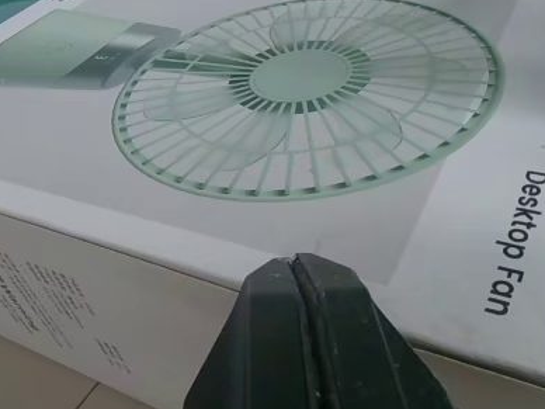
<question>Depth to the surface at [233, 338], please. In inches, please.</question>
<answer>Depth: 2.8 inches.</answer>
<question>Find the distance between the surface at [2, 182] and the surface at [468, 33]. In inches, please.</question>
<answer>5.9 inches</answer>
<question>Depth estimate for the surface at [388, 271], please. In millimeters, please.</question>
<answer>Roughly 111 millimeters.</answer>
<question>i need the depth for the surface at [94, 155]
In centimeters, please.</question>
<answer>I'd estimate 16.0 centimeters.</answer>
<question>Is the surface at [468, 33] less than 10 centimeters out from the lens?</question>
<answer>nope</answer>
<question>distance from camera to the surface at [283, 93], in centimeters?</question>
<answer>It's roughly 17.0 centimeters from the lens.</answer>
